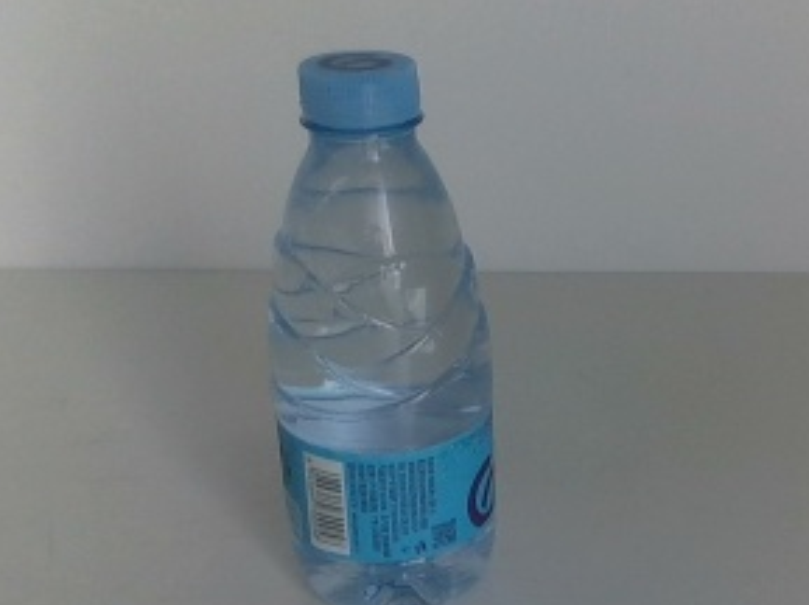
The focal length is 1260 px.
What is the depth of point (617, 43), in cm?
61.1
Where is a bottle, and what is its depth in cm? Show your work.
Location: (376, 312)
Opposite edges: (269, 340), (484, 324)
Apparent span = sqrt((484 - 269)^2 + (340 - 324)^2) = 216 px
Actual span: about 6.2 cm
Distance from the camera = focal length * actual span / apparent span = 1260 * 6.2 / 216 = 36.2 cm
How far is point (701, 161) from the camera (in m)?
0.644
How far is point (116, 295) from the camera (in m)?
0.620
